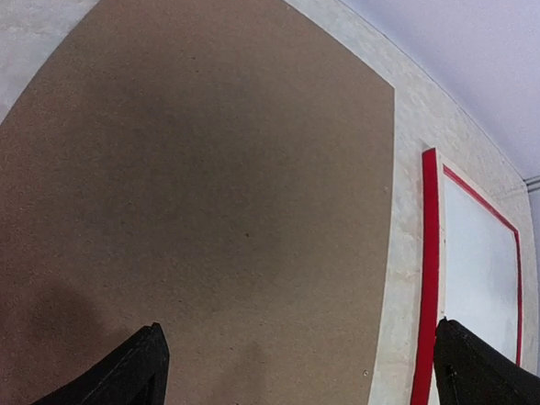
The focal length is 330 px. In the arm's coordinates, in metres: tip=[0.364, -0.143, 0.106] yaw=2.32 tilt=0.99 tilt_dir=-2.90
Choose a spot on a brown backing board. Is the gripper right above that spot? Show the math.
Brown backing board: pixel (196, 147)
Where the gripper would land: (196, 325)
Offset right in the picture ≈ -0.007 m
Offset up in the picture ≈ 0.108 m
Picture right, in the arm's axes = (cos(yaw), sin(yaw)) = (cos(2.32), sin(2.32)) = (-0.681, 0.732)
Picture up, in the arm's axes = (-sin(yaw), cos(yaw)) = (-0.732, -0.681)
Move = offset right × picture right + offset up × picture up = -0.007 × (-0.681, 0.732) + 0.108 × (-0.732, -0.681) = (-0.074, -0.079) m
Target = tip + move = (0.364, -0.143) + (-0.074, -0.079) = (0.290, -0.222) m
Distance to move = √((-0.074)² + (-0.079)²) = 0.108 m
Lined up (within 0.02 m)? 0.108 ≥ 0.02, so no
